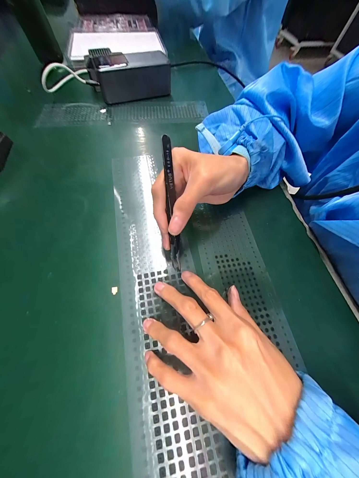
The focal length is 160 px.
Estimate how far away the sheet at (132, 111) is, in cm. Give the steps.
Edges: (38, 116), (207, 111)
Actual size ≈ 30.8 cm
Size in the image = √((207 − 38)² + (116 − 111)²) = 169 px
Depth = focal length × actual size ÷ size in the image = 160 × 30.8 ÷ 169 = 29.2 cm
